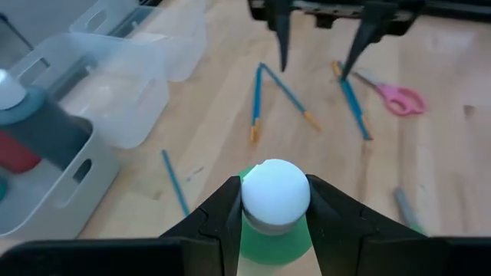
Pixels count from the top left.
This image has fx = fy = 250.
Is the white cap seen at (x=275, y=192) more than 0.058m wide? Yes or no?
no
In this photo, with respect to the green bottle seen at (x=275, y=240), does the red bottle seen at (x=19, y=160) appear left or right?
left
What horizontal direction, left or right, takes the white cap seen at (x=275, y=192) to the red bottle seen at (x=19, y=160) in this picture?
left
quick depth q: does the red bottle seen at (x=19, y=160) need to go farther from the cam or closer to the cam to get to the white cap seen at (x=275, y=192)?
closer
Which direction on screen, down or up, brings the red bottle seen at (x=19, y=160) to the green bottle seen at (x=275, y=240)?
down
can you tell me if the green bottle seen at (x=275, y=240) is down or up from the white cap seen at (x=275, y=192) in the picture?
down
So to get the green bottle seen at (x=275, y=240) to the red bottle seen at (x=19, y=160), are we moving it closer to the camera or farther from the camera?
farther
